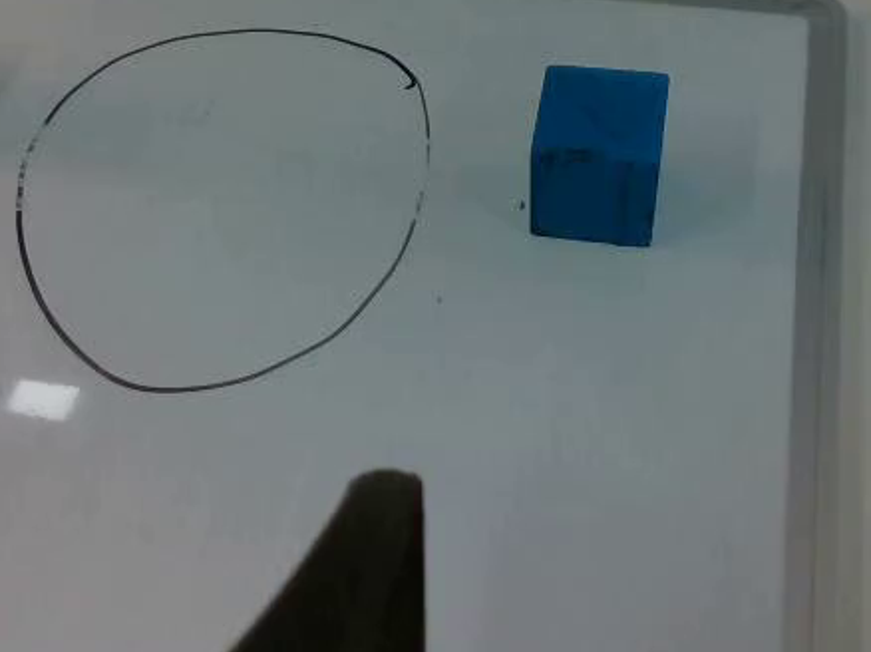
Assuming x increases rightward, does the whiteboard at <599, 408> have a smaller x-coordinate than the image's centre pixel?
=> no
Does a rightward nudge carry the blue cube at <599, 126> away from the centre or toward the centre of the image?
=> away from the centre
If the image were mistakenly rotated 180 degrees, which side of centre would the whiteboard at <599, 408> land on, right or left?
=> left
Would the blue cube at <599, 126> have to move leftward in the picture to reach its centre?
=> yes
